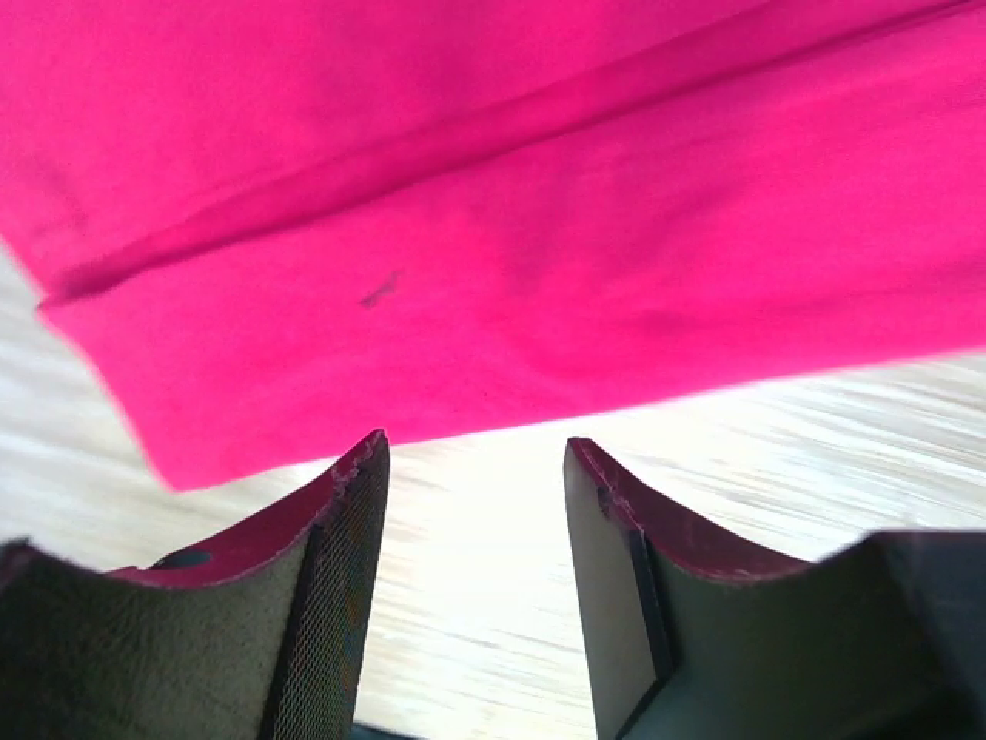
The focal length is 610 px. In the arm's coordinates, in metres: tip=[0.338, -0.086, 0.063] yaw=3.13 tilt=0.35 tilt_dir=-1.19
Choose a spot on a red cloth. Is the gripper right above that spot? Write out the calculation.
Red cloth: at (313, 222)
Where the gripper would land: (504, 346)
Gap right in the picture ~ -0.057 m
Gap up in the picture ~ 0.037 m
Picture right, in the arm's axes = (cos(yaw), sin(yaw)) = (cos(3.13), sin(3.13)) = (-1.000, 0.012)
Picture up, in the arm's axes = (-sin(yaw), cos(yaw)) = (-0.012, -1.000)
Move = gap right * picture right + gap up * picture up = -0.057 * (-1.000, 0.012) + 0.037 * (-0.012, -1.000) = (0.057, -0.038) m
New position = tip + move = (0.338, -0.086) + (0.057, -0.038) = (0.395, -0.124) m
Distance to move = sqrt(0.057**2 + (-0.038)**2) = 0.069 m
Lined up (within 0.02 m)? 0.069 >= 0.02, so no
